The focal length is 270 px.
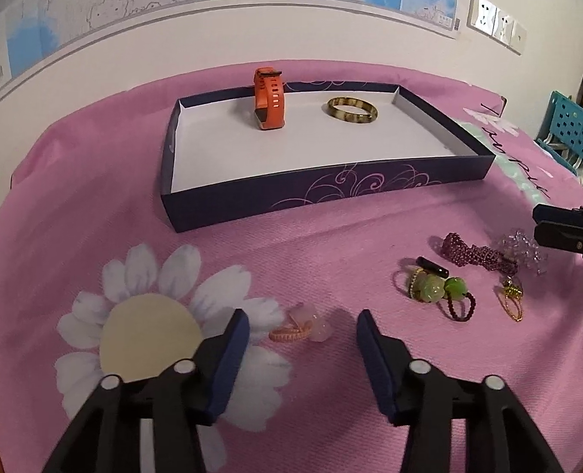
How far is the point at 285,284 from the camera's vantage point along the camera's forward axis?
0.460 feet

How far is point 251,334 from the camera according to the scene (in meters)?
0.12

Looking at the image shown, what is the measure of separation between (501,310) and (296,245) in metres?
0.14

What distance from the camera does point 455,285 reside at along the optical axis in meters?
0.13

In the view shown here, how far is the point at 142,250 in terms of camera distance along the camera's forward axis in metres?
0.15

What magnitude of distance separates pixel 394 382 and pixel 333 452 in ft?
0.17

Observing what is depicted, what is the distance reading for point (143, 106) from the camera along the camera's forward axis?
0.965 feet

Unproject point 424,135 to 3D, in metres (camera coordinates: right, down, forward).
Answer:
(0.158, -0.123, 0.272)

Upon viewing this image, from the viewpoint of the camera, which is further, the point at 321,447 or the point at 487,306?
the point at 487,306

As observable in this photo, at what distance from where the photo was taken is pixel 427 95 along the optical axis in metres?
0.40

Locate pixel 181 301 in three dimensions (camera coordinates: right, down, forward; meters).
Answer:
(-0.059, 0.034, 0.130)

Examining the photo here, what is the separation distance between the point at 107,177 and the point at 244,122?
153 millimetres

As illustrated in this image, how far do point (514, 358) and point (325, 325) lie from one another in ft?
0.40

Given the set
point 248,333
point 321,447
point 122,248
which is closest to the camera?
point 321,447

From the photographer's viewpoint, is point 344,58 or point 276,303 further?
point 344,58

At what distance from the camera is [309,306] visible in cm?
13.2

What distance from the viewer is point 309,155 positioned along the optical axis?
0.22 meters

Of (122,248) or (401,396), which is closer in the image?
(401,396)

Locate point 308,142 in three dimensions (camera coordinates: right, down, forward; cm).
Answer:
(1.5, -8.7, 23.6)

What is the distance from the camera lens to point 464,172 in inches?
8.05

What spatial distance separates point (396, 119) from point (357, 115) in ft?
0.22

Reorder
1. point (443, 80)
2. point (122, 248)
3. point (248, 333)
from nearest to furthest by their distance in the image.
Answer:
point (248, 333) < point (122, 248) < point (443, 80)

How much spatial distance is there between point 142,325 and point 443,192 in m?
0.24
